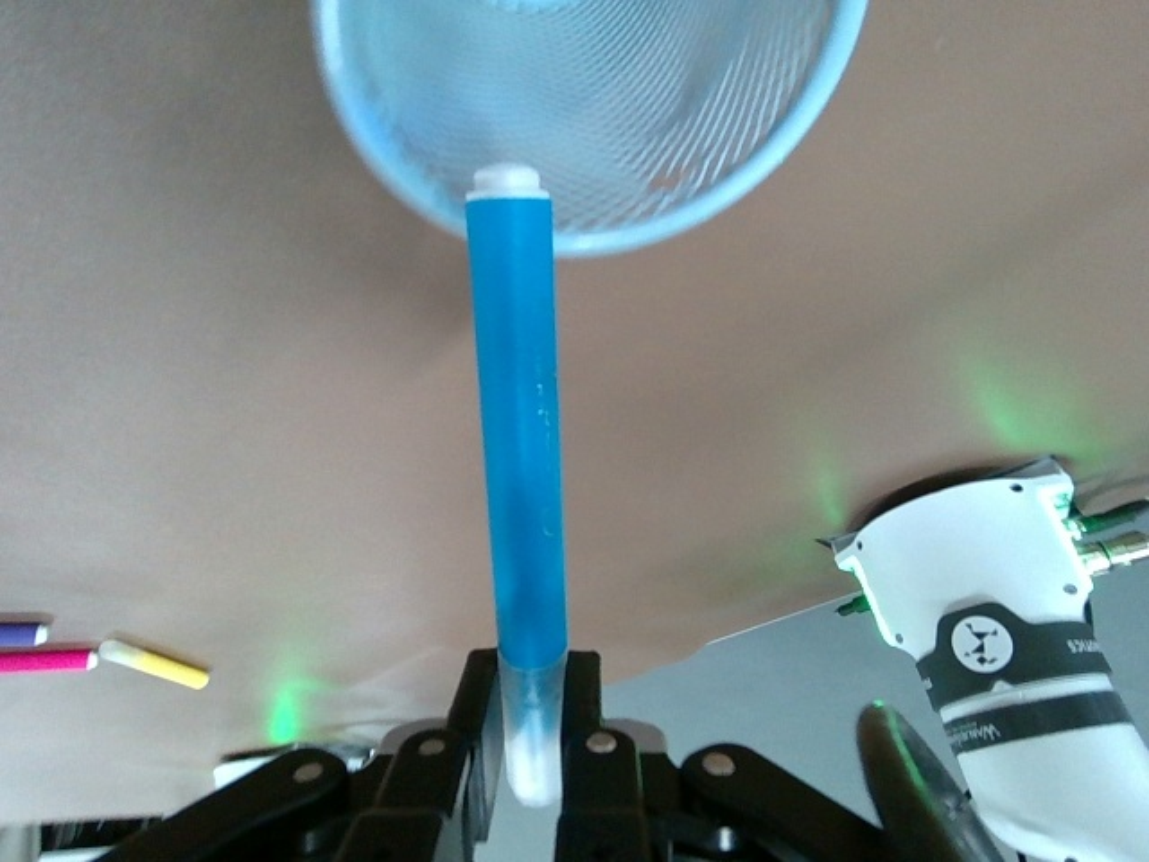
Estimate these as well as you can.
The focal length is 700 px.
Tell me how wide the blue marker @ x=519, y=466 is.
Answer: about 1.4 cm
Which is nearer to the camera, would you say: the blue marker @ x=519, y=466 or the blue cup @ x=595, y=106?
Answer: the blue marker
